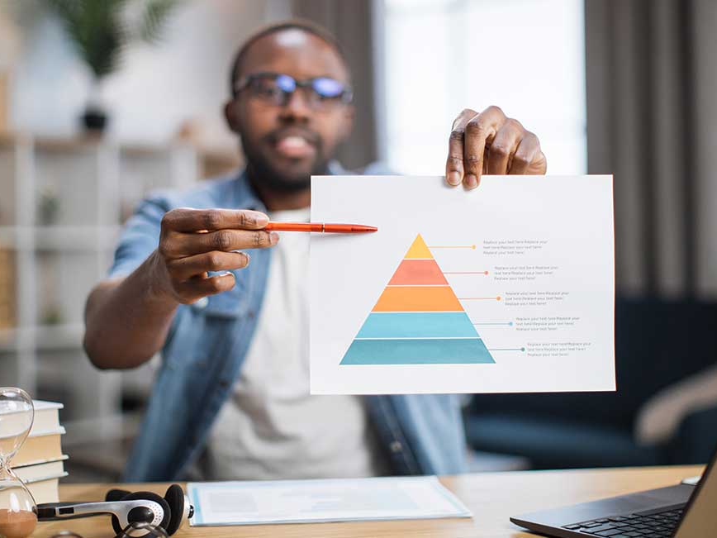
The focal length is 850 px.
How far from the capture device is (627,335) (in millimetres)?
3650

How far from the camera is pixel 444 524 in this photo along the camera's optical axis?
43.8 inches

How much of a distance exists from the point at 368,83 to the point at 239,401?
330 cm

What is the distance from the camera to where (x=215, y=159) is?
4647 mm

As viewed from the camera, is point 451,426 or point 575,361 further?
point 451,426

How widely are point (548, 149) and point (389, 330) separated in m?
3.42

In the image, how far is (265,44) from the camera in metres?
1.85

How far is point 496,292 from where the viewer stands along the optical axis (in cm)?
110

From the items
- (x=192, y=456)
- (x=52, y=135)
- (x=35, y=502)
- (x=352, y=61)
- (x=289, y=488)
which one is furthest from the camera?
(x=352, y=61)

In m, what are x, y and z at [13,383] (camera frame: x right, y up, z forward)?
(-1.56, -0.52, 3.83)

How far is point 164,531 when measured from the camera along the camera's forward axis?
0.96 meters

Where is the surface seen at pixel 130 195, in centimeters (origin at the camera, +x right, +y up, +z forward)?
(-120, 39, 448)

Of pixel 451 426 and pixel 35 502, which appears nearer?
pixel 35 502

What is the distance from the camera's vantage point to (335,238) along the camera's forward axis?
1096mm

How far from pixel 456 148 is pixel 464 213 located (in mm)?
92

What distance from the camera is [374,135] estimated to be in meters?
4.72

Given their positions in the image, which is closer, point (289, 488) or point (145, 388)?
point (289, 488)

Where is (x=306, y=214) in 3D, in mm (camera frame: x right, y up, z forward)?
(-119, 124, 1917)

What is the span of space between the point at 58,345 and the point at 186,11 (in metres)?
2.11

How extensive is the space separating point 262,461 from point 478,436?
2024mm

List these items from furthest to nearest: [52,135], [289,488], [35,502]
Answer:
[52,135], [289,488], [35,502]

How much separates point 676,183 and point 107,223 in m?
2.64

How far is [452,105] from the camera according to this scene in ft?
15.2
